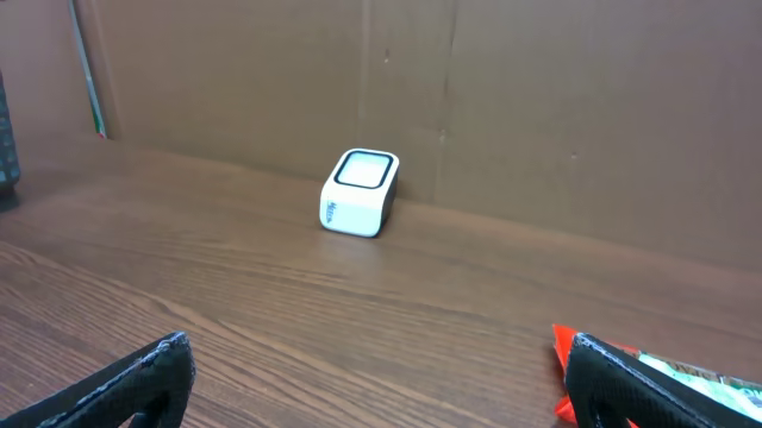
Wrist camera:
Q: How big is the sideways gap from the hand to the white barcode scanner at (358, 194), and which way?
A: I'd say 28 millimeters to the left.
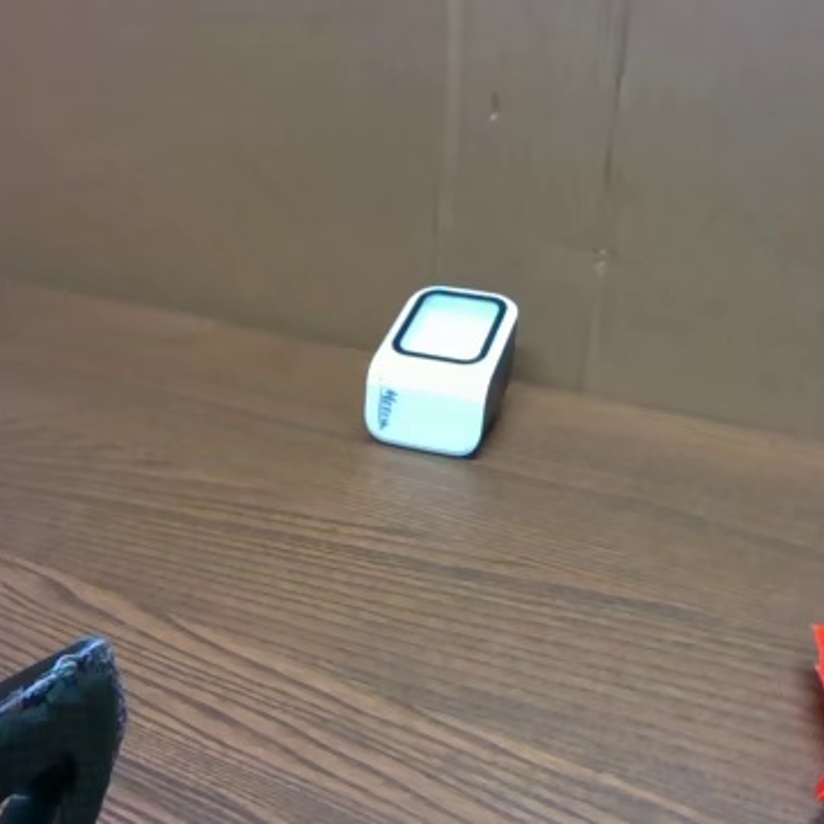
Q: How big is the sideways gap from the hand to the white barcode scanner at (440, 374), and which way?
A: I'd say 28 millimeters to the left.
